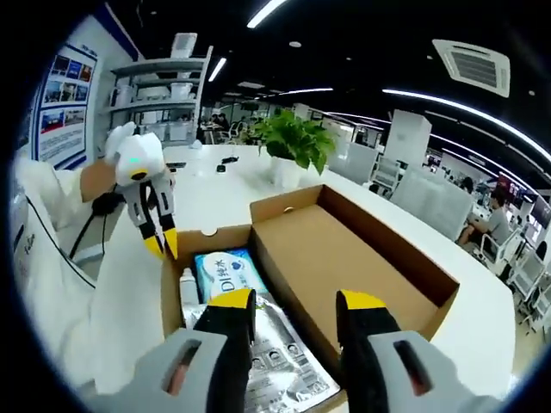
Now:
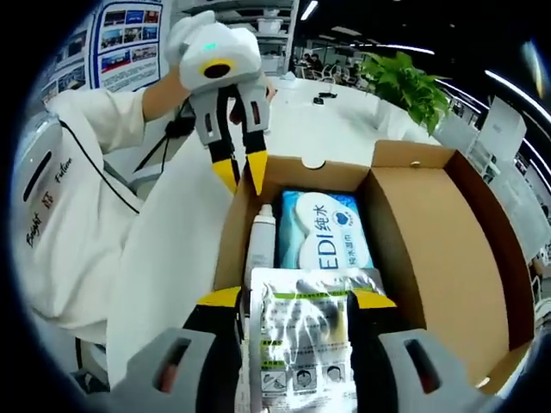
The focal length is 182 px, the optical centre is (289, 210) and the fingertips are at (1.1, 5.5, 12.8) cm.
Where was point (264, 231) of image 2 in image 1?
[188, 286]
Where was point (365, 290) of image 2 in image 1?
[260, 306]
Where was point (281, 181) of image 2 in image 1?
[192, 249]
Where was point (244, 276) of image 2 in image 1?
[182, 319]
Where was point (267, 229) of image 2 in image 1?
[190, 284]
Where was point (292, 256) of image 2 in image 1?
[206, 297]
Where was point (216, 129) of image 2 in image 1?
[142, 214]
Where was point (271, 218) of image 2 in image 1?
[191, 276]
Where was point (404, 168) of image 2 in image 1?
[279, 216]
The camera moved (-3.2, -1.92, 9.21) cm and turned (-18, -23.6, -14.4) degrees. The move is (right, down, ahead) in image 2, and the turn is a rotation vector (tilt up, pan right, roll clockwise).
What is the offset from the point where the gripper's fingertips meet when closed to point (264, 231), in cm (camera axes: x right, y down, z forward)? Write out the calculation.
Match in image 1: (188, 286)
Lens distortion: too large to triangulate
Depth ≈ 20.4 cm
Right of the camera = (x - centre x) × depth / focal length = (264 - 289) × 20.4 / 182 = -2.8 cm
Down from the camera = (y - centre y) × depth / focal length = (231 - 210) × 20.4 / 182 = 2.4 cm
From the fingertips = (right, down, depth) - fingertips = (-2.8, 2.4, 20.4) - (1.1, 5.5, 12.8) = (-3.9, -3.1, 7.6) cm
Between the fingers? no
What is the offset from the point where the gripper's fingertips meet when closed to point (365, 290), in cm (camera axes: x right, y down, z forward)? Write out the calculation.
Match in image 1: (260, 306)
Lens distortion: large, but it has little effect on this depth
Without the rotation = (260, 306) rotated by (18, 23.6, 14.4) degrees = (321, 241)
Disparity in y = 241 - 290 = -49 px
Pixels from centre = 241 - 210 = 31 px
Depth = (focal length × move down - pixels from centre × move ahead) / disparity = (182 × (-1.92) - 31 × 9.21) / (-49) = (-349.44 - 285.51) / (-49) = -634.95 / (-49) = 13.0 cm
Right of the camera ≈ 6.3 cm
Down from the camera ≈ 6.6 cm
From the fingertips = (right, down, depth) - fingertips = (6.3, 6.6, 13.0) - (1.1, 5.5, 12.8) = (5.2, 1.1, 0.2) cm
Between the fingers? no
